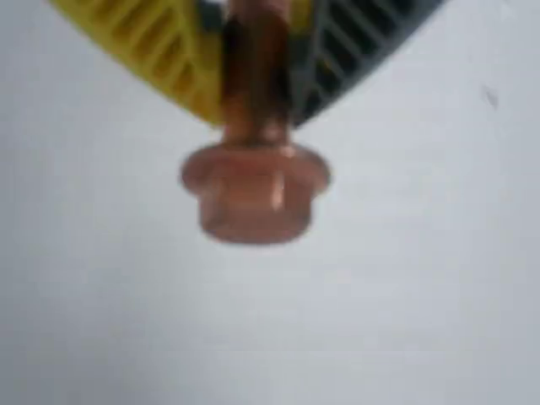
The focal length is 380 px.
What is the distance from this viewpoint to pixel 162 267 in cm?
26.5

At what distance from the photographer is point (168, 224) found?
267 mm

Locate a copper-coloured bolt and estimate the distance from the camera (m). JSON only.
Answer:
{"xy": [256, 193], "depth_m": 0.080}

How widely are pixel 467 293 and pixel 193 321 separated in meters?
0.173

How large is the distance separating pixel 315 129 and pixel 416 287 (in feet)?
0.388

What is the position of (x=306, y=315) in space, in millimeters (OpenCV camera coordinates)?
(24, 73, 244)

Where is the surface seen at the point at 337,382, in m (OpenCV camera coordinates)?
(0.042, 0.111, 0.236)

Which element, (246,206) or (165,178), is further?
(165,178)

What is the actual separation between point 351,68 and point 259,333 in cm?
20.4

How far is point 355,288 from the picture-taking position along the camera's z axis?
24.0 cm

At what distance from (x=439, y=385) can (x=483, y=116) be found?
163mm

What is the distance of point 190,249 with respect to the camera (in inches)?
10.38

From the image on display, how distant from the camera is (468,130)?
23.5 cm

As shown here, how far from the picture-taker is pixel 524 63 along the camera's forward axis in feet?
0.757

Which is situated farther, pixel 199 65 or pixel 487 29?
pixel 487 29

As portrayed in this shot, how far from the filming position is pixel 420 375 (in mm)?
227

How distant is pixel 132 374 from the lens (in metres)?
0.261
